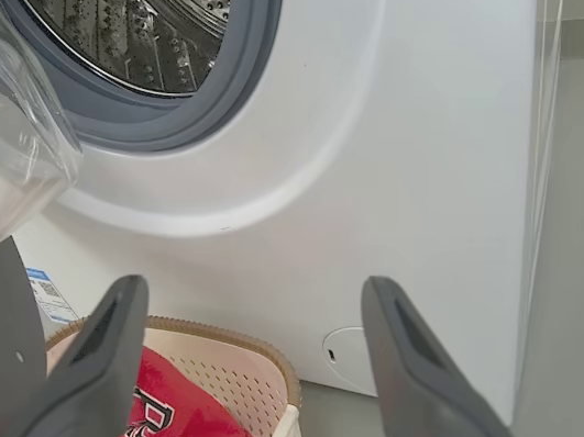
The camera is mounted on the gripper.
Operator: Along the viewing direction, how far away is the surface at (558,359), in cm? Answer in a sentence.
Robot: The distance between the lens and the surface at (558,359) is 51.2 cm.
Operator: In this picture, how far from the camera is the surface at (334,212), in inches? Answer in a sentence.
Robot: The z-distance from the camera to the surface at (334,212) is 14.3 in.
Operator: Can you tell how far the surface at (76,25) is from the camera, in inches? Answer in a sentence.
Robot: The camera is separated from the surface at (76,25) by 21.4 in.
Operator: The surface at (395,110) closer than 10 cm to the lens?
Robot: no
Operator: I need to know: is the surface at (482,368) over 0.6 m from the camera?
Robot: no
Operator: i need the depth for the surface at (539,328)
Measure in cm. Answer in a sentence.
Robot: Looking through the camera, the surface at (539,328) is about 53.7 cm away.
